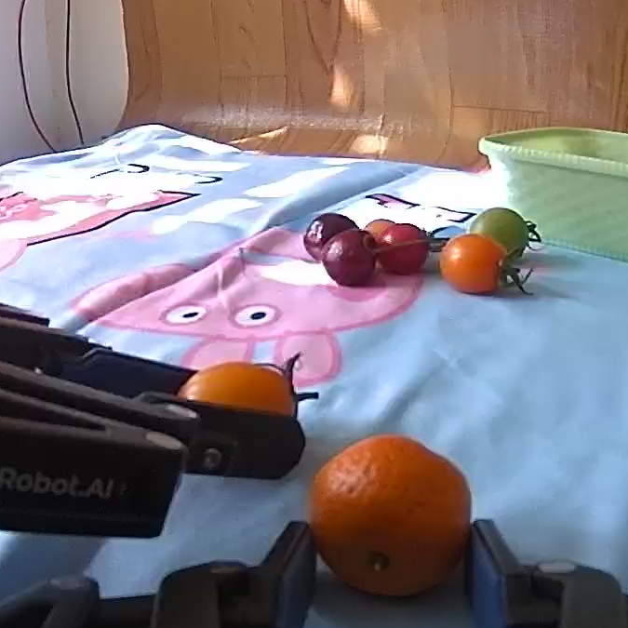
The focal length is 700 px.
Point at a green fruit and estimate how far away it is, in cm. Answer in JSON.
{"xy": [498, 223], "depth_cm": 33.6}
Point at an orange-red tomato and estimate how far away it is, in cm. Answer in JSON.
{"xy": [473, 261], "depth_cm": 30.3}
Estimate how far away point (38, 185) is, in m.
0.555
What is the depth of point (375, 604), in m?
0.147
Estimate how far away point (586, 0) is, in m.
0.477
